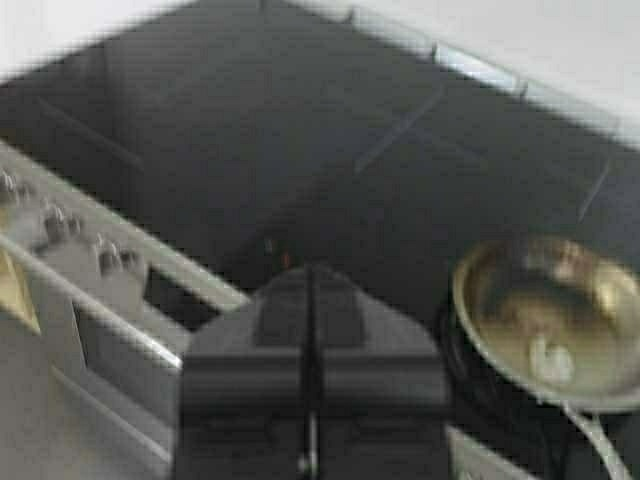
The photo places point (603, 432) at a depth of 564 mm.
